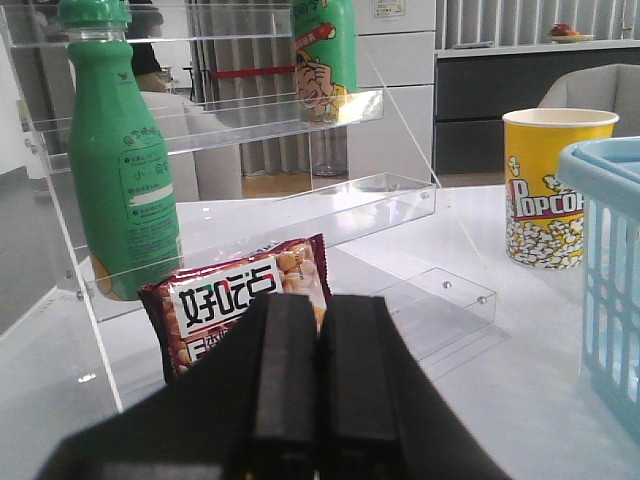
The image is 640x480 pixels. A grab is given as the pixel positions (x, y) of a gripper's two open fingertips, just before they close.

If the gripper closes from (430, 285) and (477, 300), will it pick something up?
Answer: No

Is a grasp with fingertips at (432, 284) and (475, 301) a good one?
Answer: No

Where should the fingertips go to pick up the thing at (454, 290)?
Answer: [[439, 283], [506, 315]]

